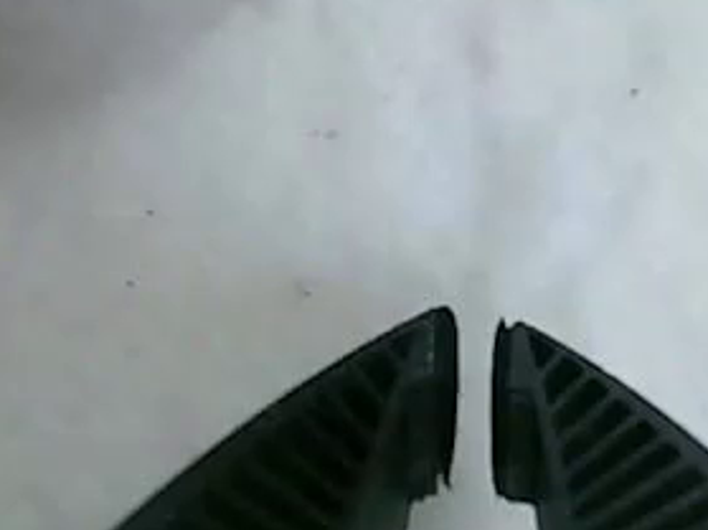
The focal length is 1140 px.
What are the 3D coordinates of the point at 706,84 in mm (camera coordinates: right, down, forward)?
(47, -24, 149)

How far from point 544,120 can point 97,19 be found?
60mm

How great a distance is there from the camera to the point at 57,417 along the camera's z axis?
0.154 meters

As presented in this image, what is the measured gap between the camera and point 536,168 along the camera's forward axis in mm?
150

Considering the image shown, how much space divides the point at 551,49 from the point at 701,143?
0.078 feet

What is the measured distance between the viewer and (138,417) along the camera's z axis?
153mm

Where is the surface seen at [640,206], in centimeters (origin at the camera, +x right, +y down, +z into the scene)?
(3.8, -0.8, 14.9)

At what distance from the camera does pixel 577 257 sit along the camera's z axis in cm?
15.0

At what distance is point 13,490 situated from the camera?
15.4cm

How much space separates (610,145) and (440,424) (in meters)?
0.047

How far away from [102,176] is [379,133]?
3.6cm

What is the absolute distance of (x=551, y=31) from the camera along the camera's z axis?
15.1cm

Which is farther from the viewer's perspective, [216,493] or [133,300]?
[133,300]

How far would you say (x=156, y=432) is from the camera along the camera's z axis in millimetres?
153

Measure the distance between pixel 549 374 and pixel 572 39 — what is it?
0.168ft

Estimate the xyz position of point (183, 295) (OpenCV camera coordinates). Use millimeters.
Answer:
(-22, 4, 153)

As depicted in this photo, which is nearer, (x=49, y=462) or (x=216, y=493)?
(x=216, y=493)

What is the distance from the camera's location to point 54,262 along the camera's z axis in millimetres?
155

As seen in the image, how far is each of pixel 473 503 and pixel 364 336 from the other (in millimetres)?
27

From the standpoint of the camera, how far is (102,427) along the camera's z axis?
6.04 inches
